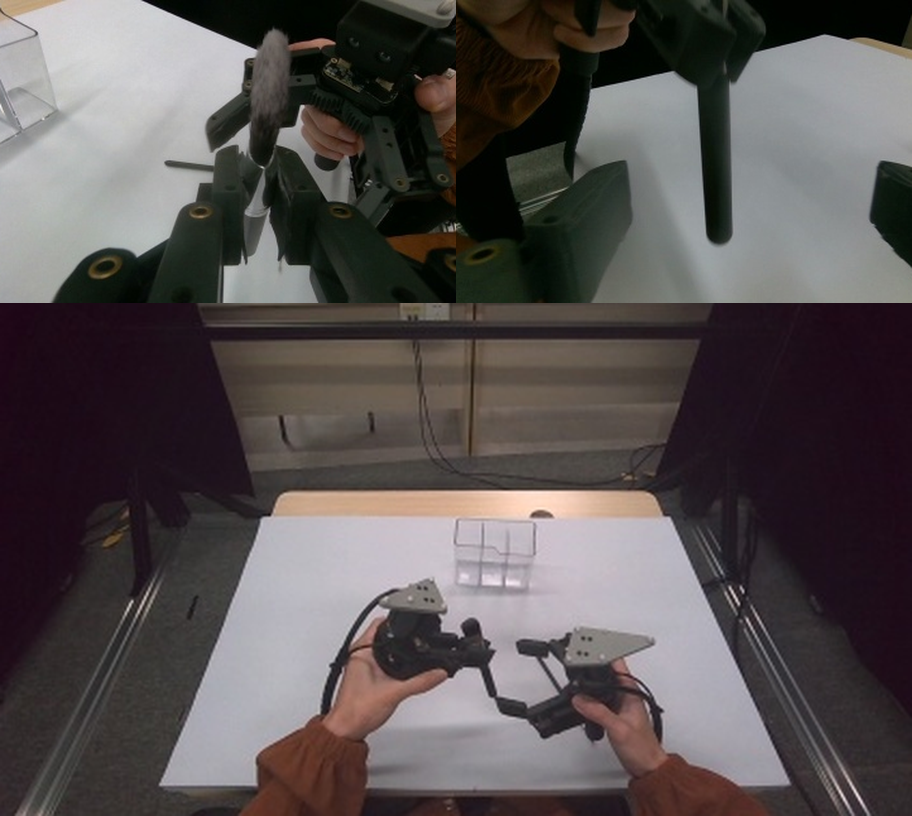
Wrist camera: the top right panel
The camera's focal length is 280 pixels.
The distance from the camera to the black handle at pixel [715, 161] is 108 millimetres.
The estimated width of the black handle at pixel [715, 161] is 11 millimetres.
